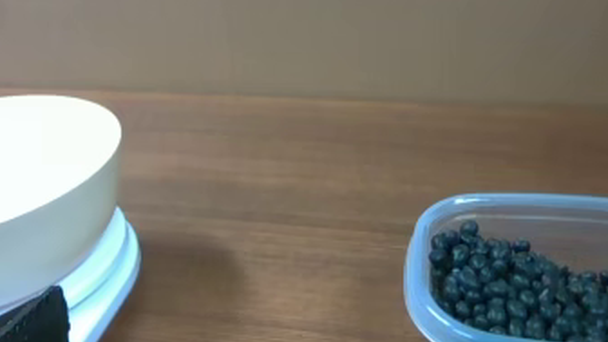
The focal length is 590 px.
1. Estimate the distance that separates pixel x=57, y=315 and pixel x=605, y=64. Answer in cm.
Around 58.8 centimetres
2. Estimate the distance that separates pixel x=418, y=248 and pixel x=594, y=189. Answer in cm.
Around 24.0 centimetres
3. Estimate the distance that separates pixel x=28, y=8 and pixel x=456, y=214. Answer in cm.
Around 56.0 centimetres
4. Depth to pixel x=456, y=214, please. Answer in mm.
Around 321 millimetres
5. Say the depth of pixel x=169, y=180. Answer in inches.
Around 19.9 inches
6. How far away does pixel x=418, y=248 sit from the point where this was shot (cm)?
Around 29.1 centimetres
